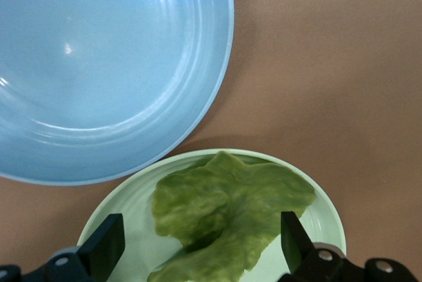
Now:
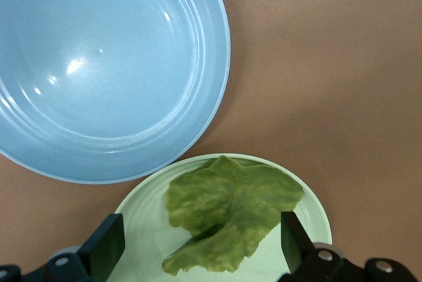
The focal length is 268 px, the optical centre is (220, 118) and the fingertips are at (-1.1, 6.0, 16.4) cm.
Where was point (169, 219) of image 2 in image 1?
[156, 227]
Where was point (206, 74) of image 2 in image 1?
[202, 52]
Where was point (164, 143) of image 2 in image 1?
[150, 136]
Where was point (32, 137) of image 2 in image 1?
out of view
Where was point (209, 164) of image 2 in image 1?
[205, 162]
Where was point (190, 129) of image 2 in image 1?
[182, 119]
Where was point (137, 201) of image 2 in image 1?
[117, 205]
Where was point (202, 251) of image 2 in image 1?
[195, 264]
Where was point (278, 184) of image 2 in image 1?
[286, 185]
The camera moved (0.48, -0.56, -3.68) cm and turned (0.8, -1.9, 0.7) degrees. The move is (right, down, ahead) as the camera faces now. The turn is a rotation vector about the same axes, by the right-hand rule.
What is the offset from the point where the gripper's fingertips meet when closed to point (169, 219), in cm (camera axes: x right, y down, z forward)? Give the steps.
Same point in image 1: (156, 227)
Lens distortion: small
With the camera's turn undone = (156, 227) rotated by (-0.8, 1.9, -0.7) degrees = (166, 231)
Shift in y = 231 - 219 = 12 px
Pixels from centre = 231 - 118 = 113 px
Depth = (focal length × move down - pixels from centre × move ahead) / shift = (268 × (-0.56) - 113 × (-3.68)) / 12 = (-150.08 - (-415.84)) / 12 = 265.76 / 12 = 22.1 cm
Right of the camera = (x - centre x) × depth / focal length = (169 - 220) × 22.1 / 268 = -4.2 cm
Down from the camera = (y - centre y) × depth / focal length = (219 - 118) × 22.1 / 268 = 8.3 cm
From the fingertips = (right, down, depth) - fingertips = (-4.2, 8.3, 22.1) - (-1.1, 6.0, 16.4) = (-3.1, 2.3, 5.7) cm
Between the fingers? no
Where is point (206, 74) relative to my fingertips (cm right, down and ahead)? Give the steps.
Same point in image 1: (202, 52)
Lens distortion: small
With the camera's turn undone = (202, 52) rotated by (-0.8, 1.9, -0.7) degrees = (210, 56)
Shift in y = 56 - 74 = -18 px
Pixels from centre = 56 - 118 = -62 px
Depth = (focal length × move down - pixels from centre × move ahead) / shift = (268 × (-0.56) - (-62) × (-3.68)) / (-18) = (-150.08 - 228.16) / (-18) = -378.24 / (-18) = 21.0 cm
Right of the camera = (x - centre x) × depth / focal length = (206 - 220) × 21.0 / 268 = -1.1 cm
Down from the camera = (y - centre y) × depth / focal length = (74 - 118) × 21.0 / 268 = -3.4 cm
From the fingertips = (right, down, depth) - fingertips = (-1.1, -3.4, 21.0) - (-1.1, 6.0, 16.4) = (0.0, -9.4, 4.6) cm
Between the fingers? no
